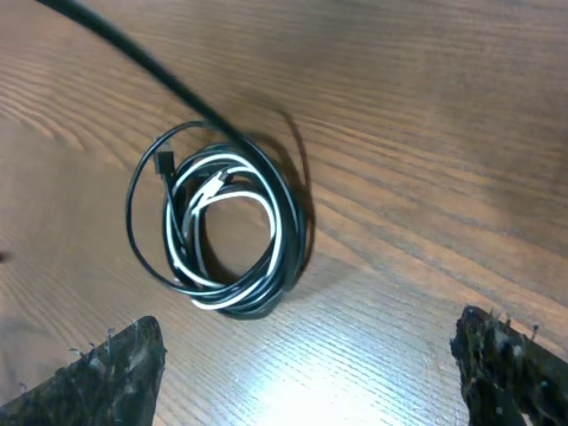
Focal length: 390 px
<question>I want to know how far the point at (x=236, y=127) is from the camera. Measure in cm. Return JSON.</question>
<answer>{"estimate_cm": 33.2}</answer>
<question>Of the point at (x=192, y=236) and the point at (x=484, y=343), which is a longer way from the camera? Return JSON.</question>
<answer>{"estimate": "point at (x=192, y=236)"}</answer>
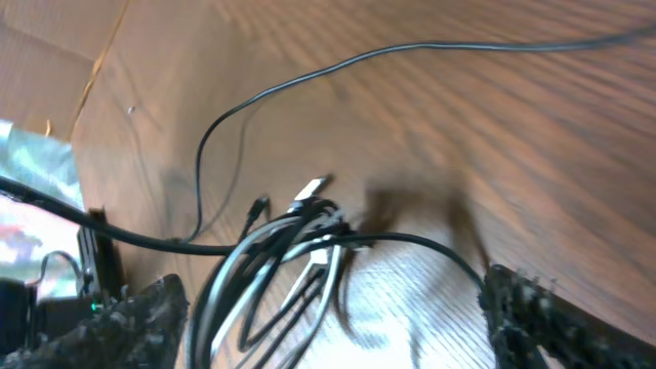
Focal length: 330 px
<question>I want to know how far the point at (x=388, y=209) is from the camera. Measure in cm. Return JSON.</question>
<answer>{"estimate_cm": 23.1}</answer>
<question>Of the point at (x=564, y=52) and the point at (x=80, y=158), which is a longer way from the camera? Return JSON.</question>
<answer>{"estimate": "point at (x=80, y=158)"}</answer>
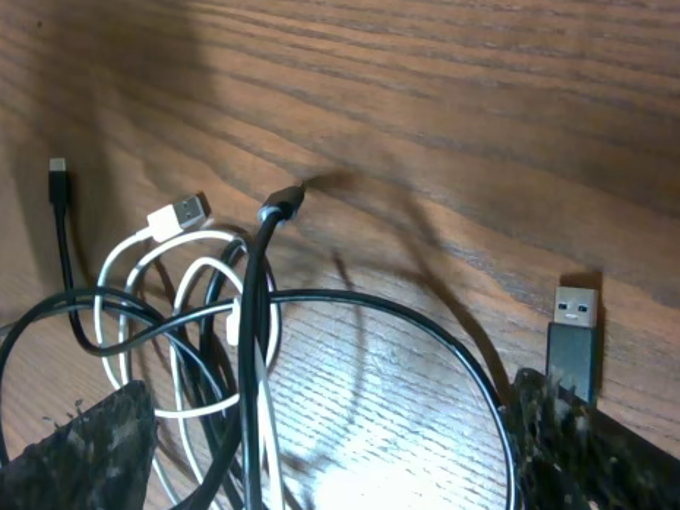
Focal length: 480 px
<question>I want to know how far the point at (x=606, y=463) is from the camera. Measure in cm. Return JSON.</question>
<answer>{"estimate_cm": 6.6}</answer>
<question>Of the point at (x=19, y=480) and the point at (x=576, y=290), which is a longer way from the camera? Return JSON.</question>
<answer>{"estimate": "point at (x=576, y=290)"}</answer>
